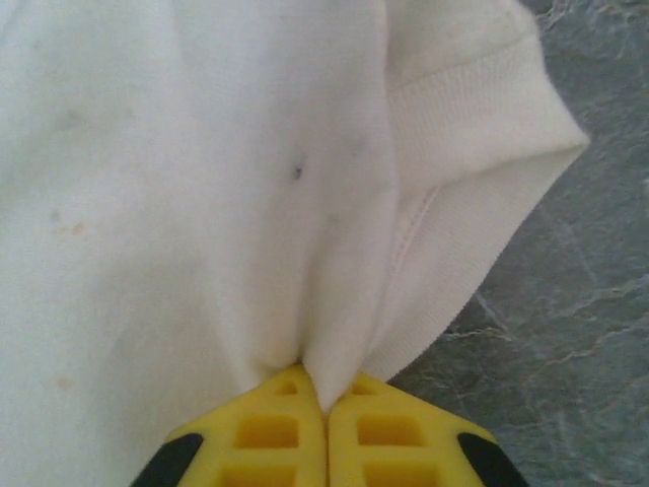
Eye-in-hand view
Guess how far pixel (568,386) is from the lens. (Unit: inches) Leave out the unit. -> 3.7
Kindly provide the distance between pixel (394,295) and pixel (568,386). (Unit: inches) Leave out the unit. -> 1.9
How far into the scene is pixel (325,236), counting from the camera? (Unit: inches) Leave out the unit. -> 3.7
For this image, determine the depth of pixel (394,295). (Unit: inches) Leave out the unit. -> 3.6
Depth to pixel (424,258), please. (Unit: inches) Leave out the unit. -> 3.6
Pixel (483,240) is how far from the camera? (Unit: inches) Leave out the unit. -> 3.6
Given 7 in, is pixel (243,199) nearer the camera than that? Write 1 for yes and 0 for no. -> 1
